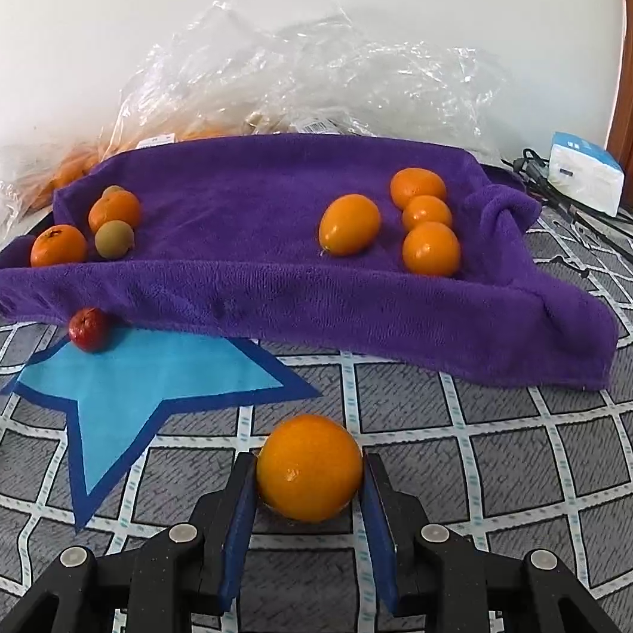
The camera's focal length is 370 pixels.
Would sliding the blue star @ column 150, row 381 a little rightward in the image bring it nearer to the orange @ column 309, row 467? yes
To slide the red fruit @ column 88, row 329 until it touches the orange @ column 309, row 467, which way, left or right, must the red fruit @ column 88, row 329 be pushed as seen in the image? right
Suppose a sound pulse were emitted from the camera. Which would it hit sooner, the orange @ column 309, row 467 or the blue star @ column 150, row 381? the orange
